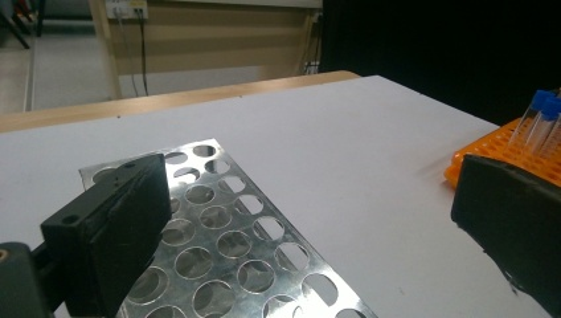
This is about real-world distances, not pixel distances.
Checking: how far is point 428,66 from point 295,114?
~1.01 meters
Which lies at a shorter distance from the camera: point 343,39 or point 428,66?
point 428,66
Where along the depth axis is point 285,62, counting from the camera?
~1.95 meters
